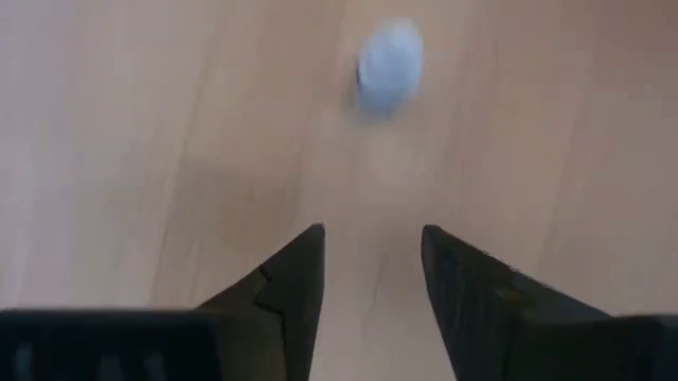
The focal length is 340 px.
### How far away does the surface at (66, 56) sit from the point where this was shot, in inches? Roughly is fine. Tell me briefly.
The surface at (66, 56) lies at roughly 5in from the camera.

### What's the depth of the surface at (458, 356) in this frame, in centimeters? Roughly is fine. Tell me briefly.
From the viewpoint of this photo, the surface at (458, 356) is 8cm away.

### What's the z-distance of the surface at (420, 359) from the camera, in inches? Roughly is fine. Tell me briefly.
The distance between the lens and the surface at (420, 359) is 5in.

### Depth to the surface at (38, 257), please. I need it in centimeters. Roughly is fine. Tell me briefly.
The surface at (38, 257) is at a depth of 12cm.

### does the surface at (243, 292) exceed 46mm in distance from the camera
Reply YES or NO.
YES

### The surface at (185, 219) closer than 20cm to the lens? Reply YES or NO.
YES

